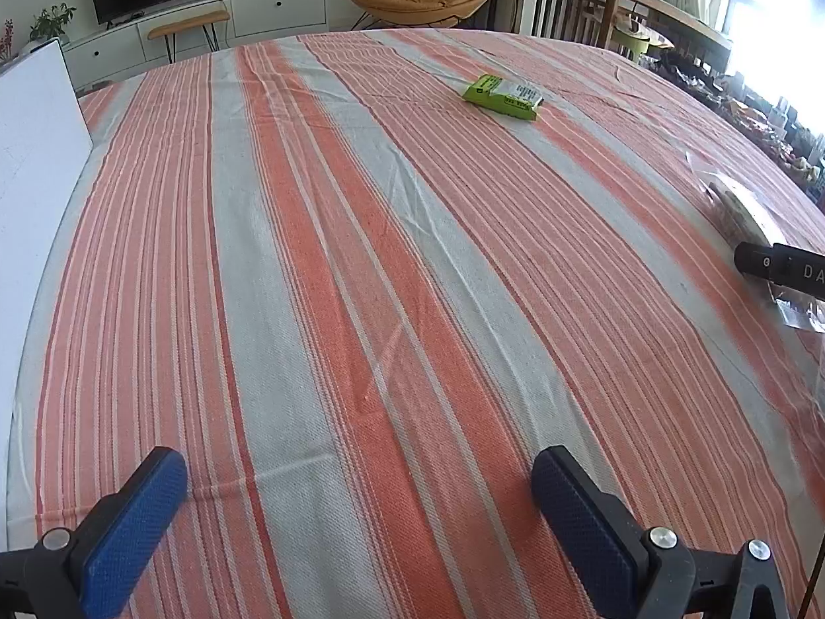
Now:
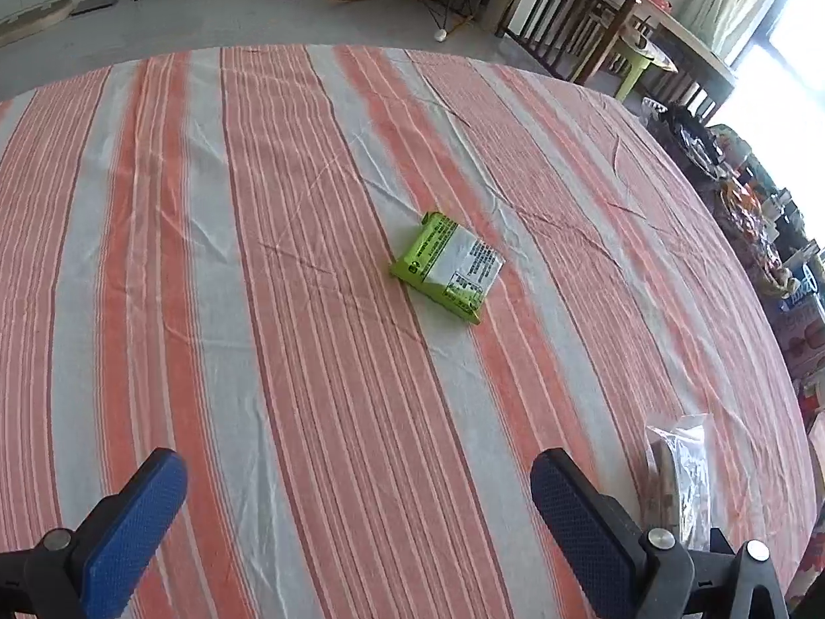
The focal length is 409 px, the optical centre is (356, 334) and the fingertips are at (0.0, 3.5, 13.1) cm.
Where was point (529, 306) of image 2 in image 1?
[571, 121]
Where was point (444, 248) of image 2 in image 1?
[497, 85]
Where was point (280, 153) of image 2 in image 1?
[368, 67]
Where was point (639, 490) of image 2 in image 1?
[713, 224]
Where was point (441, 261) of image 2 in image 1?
[498, 89]
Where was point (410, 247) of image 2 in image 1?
[473, 85]
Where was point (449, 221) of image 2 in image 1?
[496, 77]
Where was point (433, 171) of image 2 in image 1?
[478, 71]
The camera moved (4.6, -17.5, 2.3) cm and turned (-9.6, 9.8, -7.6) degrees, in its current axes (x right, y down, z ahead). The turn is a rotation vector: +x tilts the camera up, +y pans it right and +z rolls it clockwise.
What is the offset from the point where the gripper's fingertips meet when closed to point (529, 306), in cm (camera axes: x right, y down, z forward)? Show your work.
Same point in image 1: (571, 121)
Lens distortion: too large to triangulate
Depth by eye ≈ 23.4 cm
Right of the camera ≈ 10.6 cm
Down from the camera ≈ -1.7 cm
Offset = (right, down, depth) − fingertips = (10.6, -1.7, 23.4) − (0.0, 3.5, 13.1) = (10.6, -5.2, 10.3) cm
If I closed now, would that point be between the fingertips? no
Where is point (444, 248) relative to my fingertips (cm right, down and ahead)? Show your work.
Same point in image 1: (497, 85)
Lens distortion: too large to triangulate
Depth by eye ≈ 22.0 cm
Right of the camera ≈ 4.9 cm
Down from the camera ≈ -4.8 cm
Offset = (right, down, depth) − fingertips = (4.9, -4.8, 22.0) − (0.0, 3.5, 13.1) = (4.9, -8.3, 8.9) cm
If I closed now, would that point be between the fingertips? no
